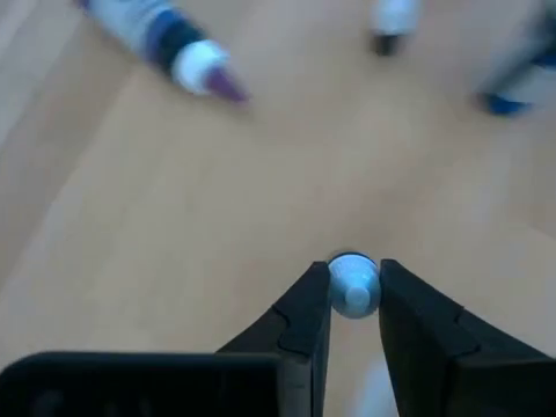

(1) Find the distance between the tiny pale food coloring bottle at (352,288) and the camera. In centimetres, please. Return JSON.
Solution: {"estimate_cm": 9.6}
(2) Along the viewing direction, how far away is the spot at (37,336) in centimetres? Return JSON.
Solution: {"estimate_cm": 23.1}
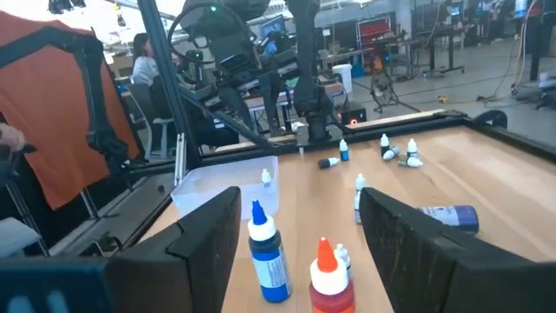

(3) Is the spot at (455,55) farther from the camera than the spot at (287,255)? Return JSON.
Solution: {"estimate": true}
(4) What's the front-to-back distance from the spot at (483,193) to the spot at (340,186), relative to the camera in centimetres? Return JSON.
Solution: {"estimate_cm": 11.6}
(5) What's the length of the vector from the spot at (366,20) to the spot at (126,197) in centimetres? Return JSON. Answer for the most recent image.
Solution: {"estimate_cm": 404.0}
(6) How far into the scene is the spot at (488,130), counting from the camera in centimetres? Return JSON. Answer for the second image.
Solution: {"estimate_cm": 61.4}
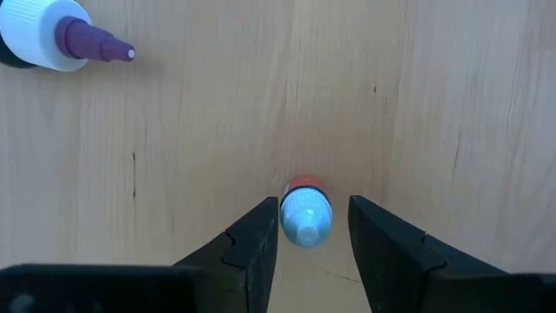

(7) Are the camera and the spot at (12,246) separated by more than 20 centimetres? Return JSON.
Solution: {"estimate": false}
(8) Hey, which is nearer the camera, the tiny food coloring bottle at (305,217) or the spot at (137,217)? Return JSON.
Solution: {"estimate": "tiny food coloring bottle at (305,217)"}
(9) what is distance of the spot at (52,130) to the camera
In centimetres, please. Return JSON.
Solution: {"estimate_cm": 13.1}
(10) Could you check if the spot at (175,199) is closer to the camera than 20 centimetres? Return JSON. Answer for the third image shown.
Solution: {"estimate": true}
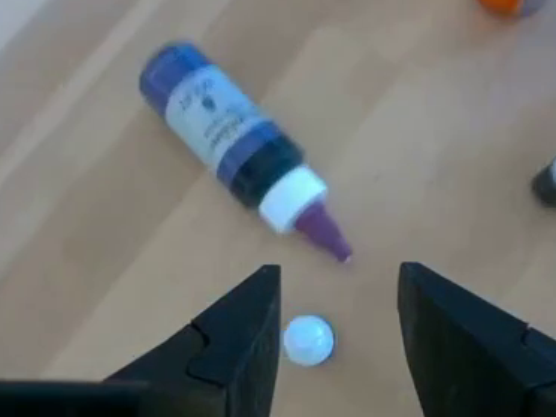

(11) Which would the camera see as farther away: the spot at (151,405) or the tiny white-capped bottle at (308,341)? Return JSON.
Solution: {"estimate": "tiny white-capped bottle at (308,341)"}
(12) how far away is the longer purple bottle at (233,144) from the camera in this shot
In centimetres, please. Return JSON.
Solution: {"estimate_cm": 19.6}
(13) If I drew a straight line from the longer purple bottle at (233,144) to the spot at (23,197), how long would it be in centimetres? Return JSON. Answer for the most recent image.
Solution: {"estimate_cm": 11.9}
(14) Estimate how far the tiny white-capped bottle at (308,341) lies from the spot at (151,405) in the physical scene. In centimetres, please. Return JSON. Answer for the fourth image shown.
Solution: {"estimate_cm": 13.5}
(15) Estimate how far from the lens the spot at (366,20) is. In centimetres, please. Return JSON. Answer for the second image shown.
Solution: {"estimate_cm": 420.6}
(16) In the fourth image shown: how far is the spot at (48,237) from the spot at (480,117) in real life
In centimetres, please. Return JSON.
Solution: {"estimate_cm": 21.1}
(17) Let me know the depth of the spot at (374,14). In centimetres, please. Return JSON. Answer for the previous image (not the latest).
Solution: {"estimate_cm": 11.9}
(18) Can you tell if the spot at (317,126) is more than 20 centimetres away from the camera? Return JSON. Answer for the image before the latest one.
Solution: {"estimate": false}
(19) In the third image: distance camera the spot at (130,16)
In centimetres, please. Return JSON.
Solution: {"estimate_cm": 12.6}
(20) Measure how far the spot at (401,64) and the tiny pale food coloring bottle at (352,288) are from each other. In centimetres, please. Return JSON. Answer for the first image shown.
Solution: {"estimate_cm": 18.1}
